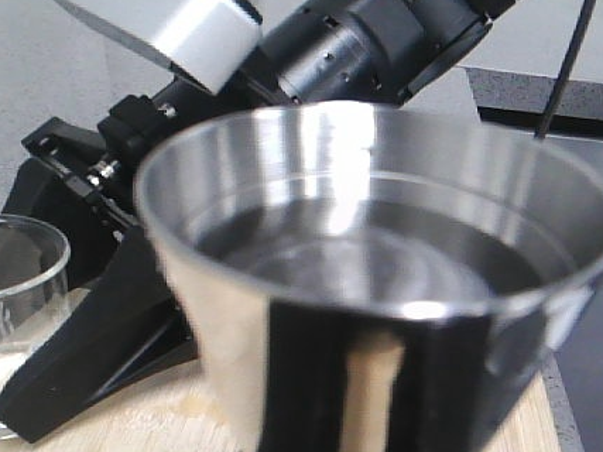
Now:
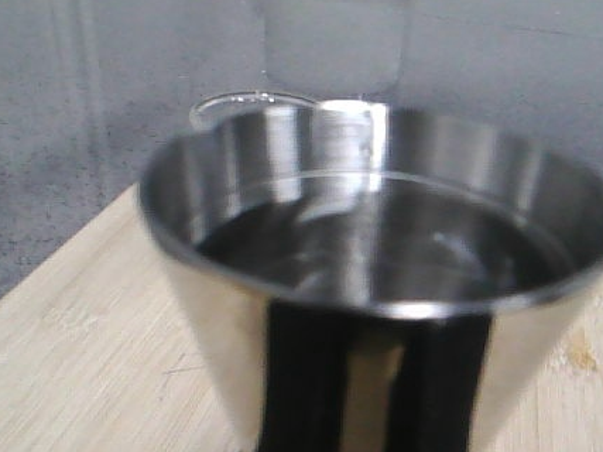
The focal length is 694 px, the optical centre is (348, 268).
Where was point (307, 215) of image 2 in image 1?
moved
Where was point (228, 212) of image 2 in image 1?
moved
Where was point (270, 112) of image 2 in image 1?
moved
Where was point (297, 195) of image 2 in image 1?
moved
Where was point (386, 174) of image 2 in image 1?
moved
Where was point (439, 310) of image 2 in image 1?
moved
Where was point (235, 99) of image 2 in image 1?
hidden
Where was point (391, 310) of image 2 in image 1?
moved
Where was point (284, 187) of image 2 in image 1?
moved
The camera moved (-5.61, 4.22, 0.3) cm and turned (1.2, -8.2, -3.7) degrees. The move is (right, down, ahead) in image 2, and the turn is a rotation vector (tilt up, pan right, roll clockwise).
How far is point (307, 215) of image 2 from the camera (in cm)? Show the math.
In image 1: it moved, so can't triangulate
Estimated depth ~ 9.7 cm
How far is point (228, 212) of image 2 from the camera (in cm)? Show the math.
In image 1: it moved, so can't triangulate
Estimated depth ~ 9.1 cm
